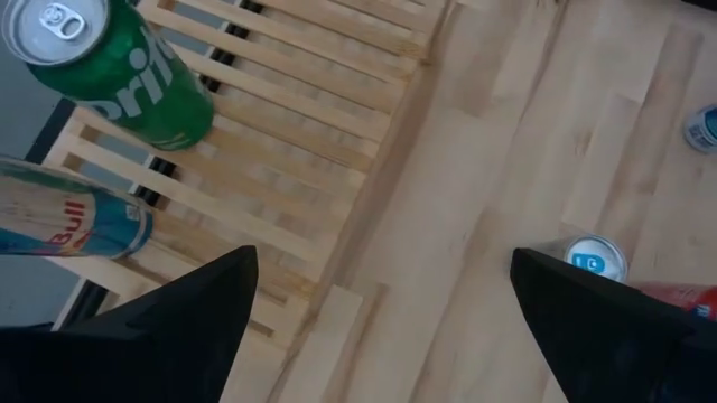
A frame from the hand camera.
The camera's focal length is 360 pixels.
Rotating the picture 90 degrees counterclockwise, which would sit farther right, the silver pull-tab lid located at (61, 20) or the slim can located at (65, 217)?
the slim can
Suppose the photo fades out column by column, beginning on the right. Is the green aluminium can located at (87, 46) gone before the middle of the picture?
no
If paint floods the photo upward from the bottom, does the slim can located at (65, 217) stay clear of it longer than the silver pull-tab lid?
no
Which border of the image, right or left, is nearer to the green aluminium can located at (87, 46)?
left
